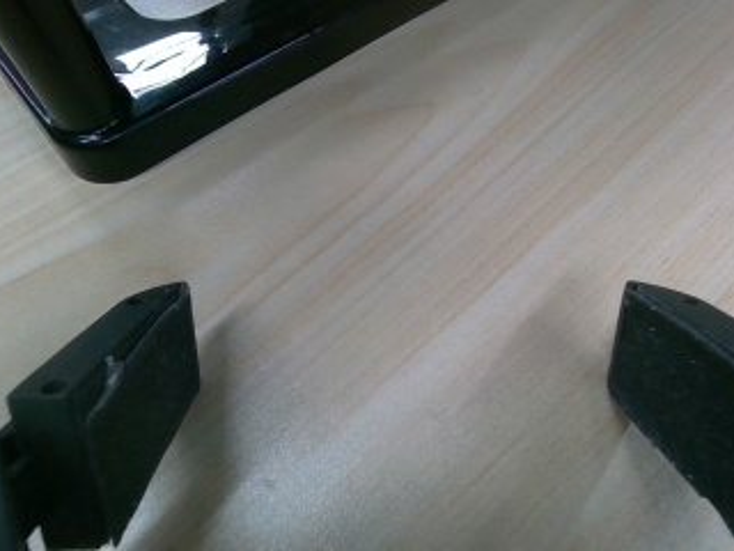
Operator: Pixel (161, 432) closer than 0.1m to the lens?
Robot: Yes
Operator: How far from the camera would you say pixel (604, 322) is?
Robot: 0.109m
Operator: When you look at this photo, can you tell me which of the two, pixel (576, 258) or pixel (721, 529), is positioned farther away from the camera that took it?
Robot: Pixel (576, 258)
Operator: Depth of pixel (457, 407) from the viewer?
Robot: 0.100m
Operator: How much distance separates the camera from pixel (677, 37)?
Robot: 0.153m
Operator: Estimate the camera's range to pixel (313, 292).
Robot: 0.110m
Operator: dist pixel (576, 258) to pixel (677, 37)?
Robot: 0.090m
